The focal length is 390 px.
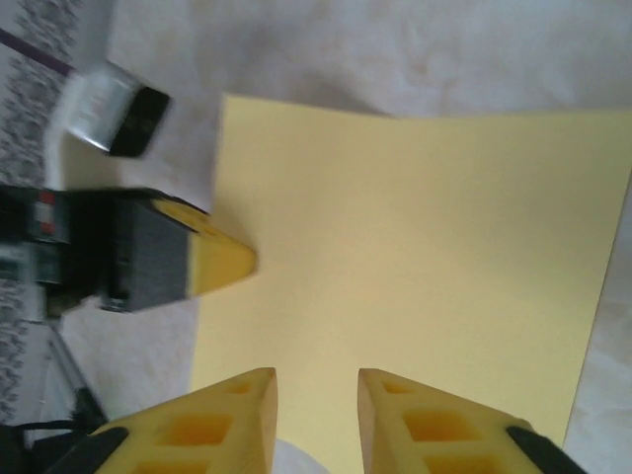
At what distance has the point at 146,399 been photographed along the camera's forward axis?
383mm

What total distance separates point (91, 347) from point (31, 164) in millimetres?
310

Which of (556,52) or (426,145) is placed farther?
(426,145)

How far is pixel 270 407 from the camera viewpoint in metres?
0.082

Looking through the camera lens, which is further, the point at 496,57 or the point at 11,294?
the point at 11,294

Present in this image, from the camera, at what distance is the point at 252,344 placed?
0.238m

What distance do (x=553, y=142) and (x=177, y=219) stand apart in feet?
0.578

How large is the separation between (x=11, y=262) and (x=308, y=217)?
160mm

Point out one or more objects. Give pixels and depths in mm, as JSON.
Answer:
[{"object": "sheet", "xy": [415, 227], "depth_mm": 191}]

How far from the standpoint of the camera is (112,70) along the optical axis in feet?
0.631

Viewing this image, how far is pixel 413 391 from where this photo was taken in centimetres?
7.7

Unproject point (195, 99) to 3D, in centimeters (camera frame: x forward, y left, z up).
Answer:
(36.8, 11.5, 13.5)

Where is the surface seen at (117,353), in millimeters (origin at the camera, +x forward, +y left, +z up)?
(450, 232, -130)

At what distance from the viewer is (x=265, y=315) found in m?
0.233

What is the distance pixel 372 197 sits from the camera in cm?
21.0

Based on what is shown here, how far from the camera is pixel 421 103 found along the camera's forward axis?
0.195m

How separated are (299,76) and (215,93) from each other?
112 millimetres

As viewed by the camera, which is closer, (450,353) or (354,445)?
(450,353)
